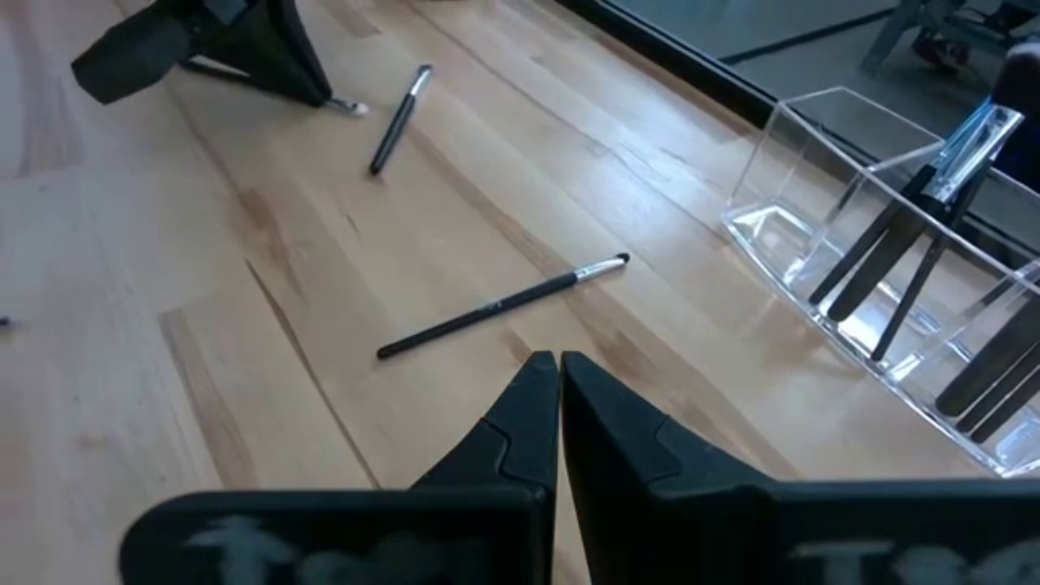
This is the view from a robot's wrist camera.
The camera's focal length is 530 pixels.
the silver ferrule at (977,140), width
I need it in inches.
Approx. 0.7 inches
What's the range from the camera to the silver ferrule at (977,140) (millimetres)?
Approx. 237 millimetres
